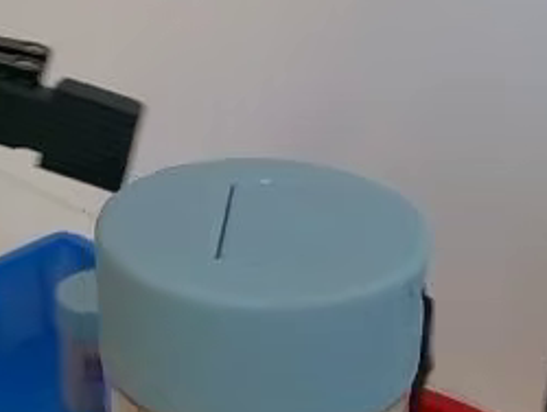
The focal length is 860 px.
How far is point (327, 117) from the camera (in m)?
0.57
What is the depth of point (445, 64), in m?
0.51
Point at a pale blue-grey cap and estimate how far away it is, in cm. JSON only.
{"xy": [261, 281], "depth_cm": 10.5}
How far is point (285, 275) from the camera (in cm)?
10.7
